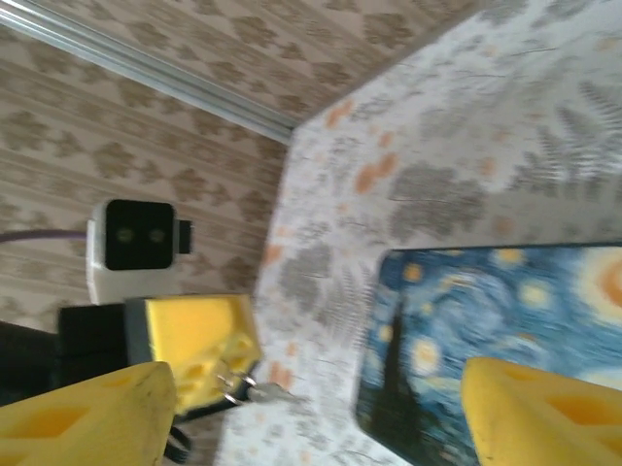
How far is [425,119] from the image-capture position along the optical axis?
40.9 cm

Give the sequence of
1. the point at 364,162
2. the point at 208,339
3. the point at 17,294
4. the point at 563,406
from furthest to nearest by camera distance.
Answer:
1. the point at 17,294
2. the point at 364,162
3. the point at 208,339
4. the point at 563,406

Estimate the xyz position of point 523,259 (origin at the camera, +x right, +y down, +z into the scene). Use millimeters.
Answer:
(106, 14, 190)

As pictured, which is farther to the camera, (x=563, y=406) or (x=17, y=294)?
(x=17, y=294)

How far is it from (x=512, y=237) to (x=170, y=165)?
62.0 cm

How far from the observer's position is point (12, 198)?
599mm

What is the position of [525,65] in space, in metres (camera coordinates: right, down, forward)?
(0.177, -0.140, 0.314)

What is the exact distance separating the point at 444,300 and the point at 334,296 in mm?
249

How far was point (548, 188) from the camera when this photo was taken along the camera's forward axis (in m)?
0.27

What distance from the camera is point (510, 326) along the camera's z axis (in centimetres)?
18.7

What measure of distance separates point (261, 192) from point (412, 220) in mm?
476

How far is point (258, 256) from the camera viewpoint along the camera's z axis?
2.595 feet

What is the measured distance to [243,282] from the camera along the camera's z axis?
0.77 meters

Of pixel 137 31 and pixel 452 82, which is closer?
pixel 452 82

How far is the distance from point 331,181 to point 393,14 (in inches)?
8.95

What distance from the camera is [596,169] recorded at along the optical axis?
9.59 inches

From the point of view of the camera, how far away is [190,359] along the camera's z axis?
151mm
